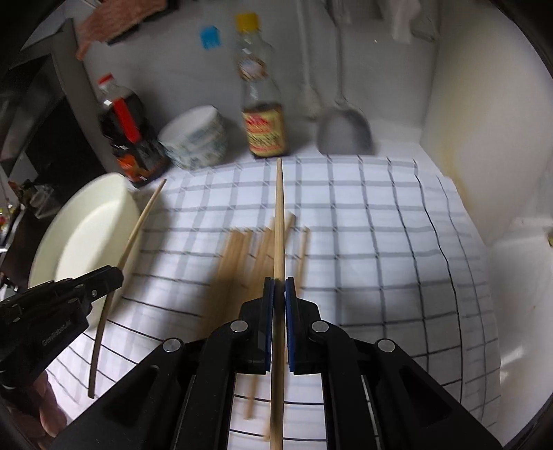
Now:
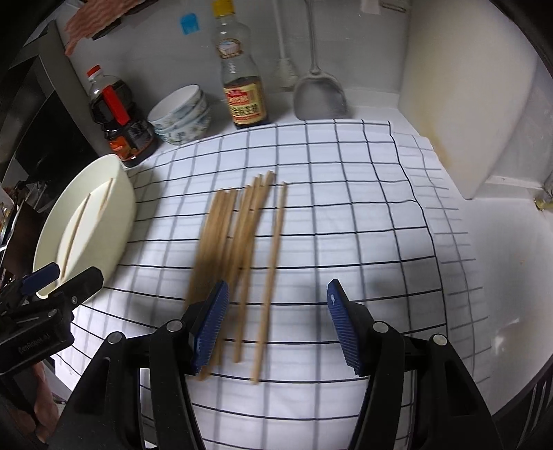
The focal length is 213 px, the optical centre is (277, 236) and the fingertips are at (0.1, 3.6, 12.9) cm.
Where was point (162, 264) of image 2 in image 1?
[169, 306]
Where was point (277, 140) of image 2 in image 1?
[298, 176]
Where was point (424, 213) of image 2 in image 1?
[448, 265]
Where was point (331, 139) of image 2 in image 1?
[355, 178]
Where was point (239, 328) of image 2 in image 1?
[251, 384]
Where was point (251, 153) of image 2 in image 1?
[269, 189]
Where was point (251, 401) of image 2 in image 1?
out of view
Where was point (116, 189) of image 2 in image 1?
[122, 212]
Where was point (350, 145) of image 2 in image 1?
[376, 186]
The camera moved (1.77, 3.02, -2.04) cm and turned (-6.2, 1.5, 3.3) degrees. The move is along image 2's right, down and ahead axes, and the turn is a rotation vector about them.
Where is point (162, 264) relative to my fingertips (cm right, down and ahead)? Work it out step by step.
In image 1: (169, 306)
Lens distortion: too large to triangulate
Estimated depth ≈ 24.6 cm
Right of the camera ≈ -15.0 cm
Down from the camera ≈ 3.6 cm
Offset = (right, down, depth) - fingertips = (-15.0, 3.6, 24.6) - (0.1, 3.6, 12.9) = (-15.1, 0.0, 11.7) cm
Is that point where the fingertips would close? no
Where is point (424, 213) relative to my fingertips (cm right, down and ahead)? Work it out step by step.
In image 1: (448, 265)
Lens distortion: too large to triangulate
Estimated depth ≈ 22.1 cm
Right of the camera ≈ 18.5 cm
Down from the camera ≈ -2.8 cm
Offset = (right, down, depth) - fingertips = (18.5, -2.8, 22.1) - (0.1, 3.6, 12.9) = (18.4, -6.4, 9.2) cm
Is that point where the fingertips would close? no
